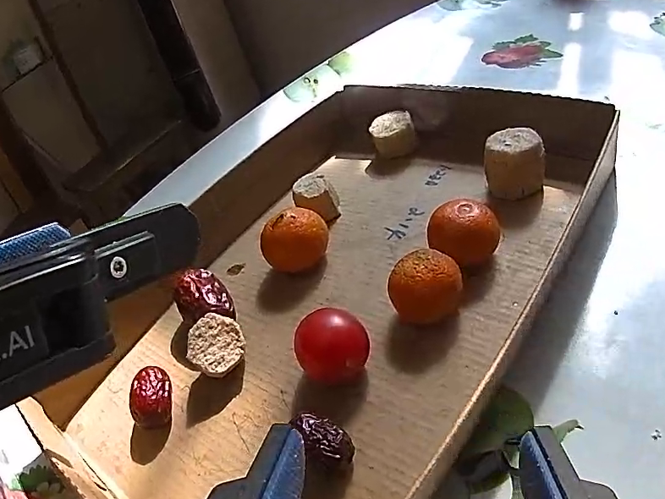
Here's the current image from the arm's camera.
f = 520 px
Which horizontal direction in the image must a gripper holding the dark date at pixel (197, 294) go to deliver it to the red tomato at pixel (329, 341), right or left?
right
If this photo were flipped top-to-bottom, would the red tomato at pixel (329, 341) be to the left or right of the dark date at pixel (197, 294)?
right
